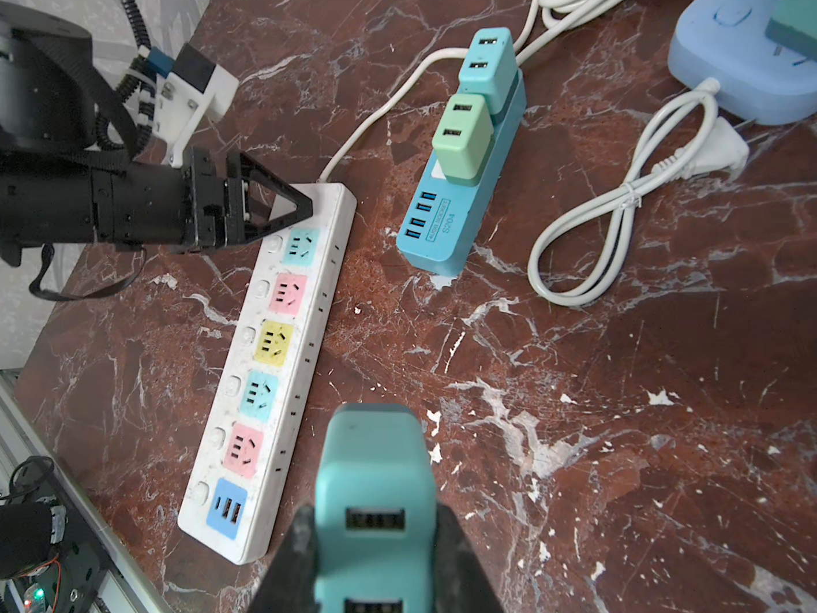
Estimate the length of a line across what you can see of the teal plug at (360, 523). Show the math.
Real span ≈ 2.5 cm
Edges: (315, 523), (435, 524)
Apparent span = √((435 - 315)² + (524 - 523)²) = 120 px
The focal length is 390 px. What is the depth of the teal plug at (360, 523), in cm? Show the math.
Distance = focal length · real span / apparent span = 390 · 2.5 / 120 = 8.1 cm
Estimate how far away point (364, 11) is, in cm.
45.4
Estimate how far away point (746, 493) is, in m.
0.21
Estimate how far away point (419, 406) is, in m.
0.30
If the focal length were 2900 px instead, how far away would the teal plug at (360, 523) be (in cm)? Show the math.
Distance = focal length · real span / apparent span = 2900 · 2.5 / 120 = 60.4 cm
